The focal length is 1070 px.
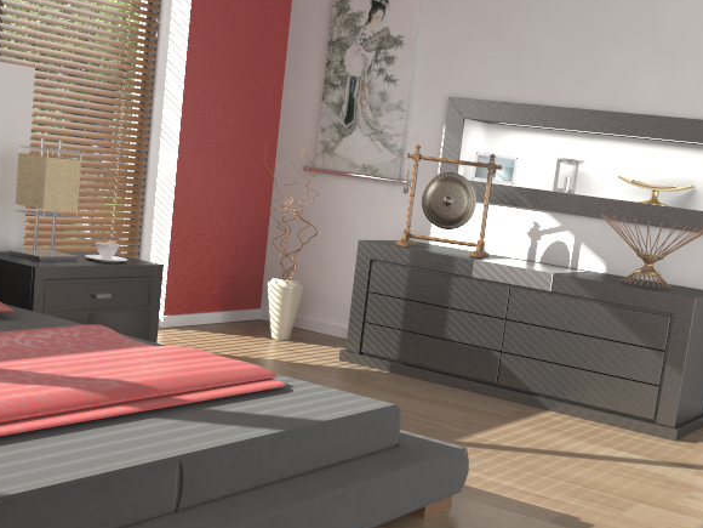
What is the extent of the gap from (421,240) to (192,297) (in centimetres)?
128

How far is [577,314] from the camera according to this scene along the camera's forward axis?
4663 mm

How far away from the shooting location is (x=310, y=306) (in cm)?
618

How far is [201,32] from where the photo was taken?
5666 mm

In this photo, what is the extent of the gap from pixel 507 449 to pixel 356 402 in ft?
3.56

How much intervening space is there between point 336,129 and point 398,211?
0.60m

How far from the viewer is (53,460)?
2.23 meters

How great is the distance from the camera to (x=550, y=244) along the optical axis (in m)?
5.34

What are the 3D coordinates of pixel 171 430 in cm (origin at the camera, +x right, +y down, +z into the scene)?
(-43, 39, 256)

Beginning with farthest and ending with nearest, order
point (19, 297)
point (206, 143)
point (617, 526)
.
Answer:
1. point (206, 143)
2. point (19, 297)
3. point (617, 526)

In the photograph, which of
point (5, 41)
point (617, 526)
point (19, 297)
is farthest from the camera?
point (5, 41)

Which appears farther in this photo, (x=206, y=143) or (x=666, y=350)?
(x=206, y=143)

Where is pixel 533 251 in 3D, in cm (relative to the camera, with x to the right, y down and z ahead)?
(92, -6, 539)

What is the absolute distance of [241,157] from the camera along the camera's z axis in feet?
19.9

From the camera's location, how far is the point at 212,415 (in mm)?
2740

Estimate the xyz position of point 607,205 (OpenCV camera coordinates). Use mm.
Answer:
(1237, -282, 5147)

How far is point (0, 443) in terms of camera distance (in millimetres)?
2310

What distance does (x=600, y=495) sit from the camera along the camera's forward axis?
3476mm

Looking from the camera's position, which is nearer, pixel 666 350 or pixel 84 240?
pixel 666 350

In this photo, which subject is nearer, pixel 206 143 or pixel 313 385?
pixel 313 385

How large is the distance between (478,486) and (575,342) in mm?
1411

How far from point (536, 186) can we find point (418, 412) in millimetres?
1746

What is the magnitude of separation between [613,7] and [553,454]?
2.32 meters
